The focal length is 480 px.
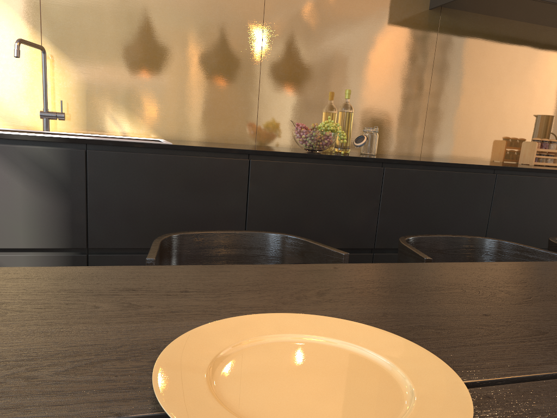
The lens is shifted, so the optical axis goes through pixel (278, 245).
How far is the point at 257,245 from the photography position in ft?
4.73

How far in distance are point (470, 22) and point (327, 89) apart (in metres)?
1.01

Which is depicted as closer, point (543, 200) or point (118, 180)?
point (118, 180)

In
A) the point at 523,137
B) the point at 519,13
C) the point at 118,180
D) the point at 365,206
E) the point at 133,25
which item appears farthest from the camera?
the point at 523,137

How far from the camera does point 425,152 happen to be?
3023 mm

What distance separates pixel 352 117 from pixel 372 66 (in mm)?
378

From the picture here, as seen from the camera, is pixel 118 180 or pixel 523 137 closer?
pixel 118 180

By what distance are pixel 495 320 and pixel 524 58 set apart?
114 inches

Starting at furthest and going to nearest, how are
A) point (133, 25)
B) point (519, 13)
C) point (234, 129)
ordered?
point (519, 13) > point (234, 129) > point (133, 25)

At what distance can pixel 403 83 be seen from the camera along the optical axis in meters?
2.87

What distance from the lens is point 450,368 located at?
589 millimetres

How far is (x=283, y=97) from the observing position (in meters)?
2.67

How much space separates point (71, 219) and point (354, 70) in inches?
70.3

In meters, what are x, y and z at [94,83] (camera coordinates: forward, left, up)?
(2.38, 0.91, 0.80)

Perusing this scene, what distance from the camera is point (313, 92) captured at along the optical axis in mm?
2717

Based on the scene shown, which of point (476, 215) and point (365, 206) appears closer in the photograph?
point (365, 206)

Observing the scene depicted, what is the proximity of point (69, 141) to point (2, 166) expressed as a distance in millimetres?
246

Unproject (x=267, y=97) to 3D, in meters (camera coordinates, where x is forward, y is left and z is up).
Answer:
(2.65, 0.06, 0.81)

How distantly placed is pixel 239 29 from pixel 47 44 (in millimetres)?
942

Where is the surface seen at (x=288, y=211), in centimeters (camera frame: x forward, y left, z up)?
(209, -4, 14)

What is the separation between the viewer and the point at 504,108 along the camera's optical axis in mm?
3122

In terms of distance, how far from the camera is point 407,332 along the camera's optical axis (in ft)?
2.41

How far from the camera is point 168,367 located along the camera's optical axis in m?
0.54
